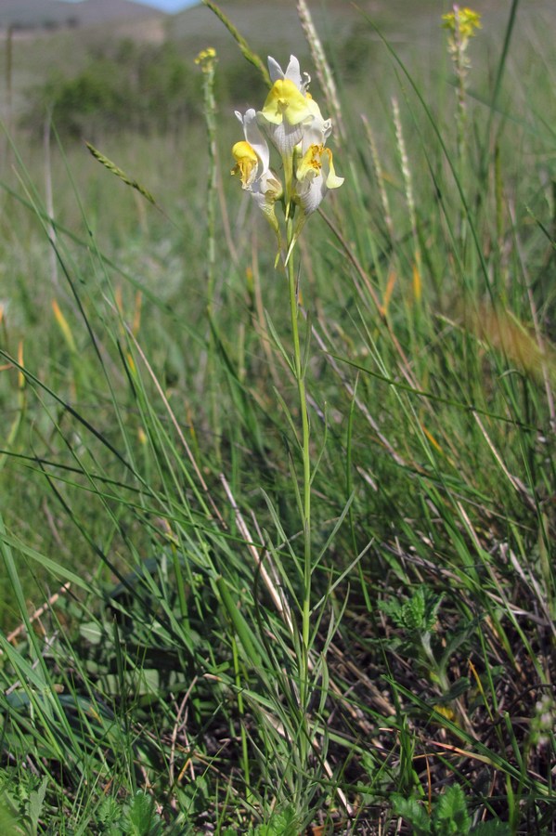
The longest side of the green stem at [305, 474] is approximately 18.4 cm.
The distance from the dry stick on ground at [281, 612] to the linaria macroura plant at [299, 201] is 17.3 cm.
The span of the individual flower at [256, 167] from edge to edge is 1.5 cm.
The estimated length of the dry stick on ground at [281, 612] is 15.4 cm.
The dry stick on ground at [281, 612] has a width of 0.3 cm.
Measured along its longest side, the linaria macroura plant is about 26.1 cm.
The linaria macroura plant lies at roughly 41.3 cm from the camera.
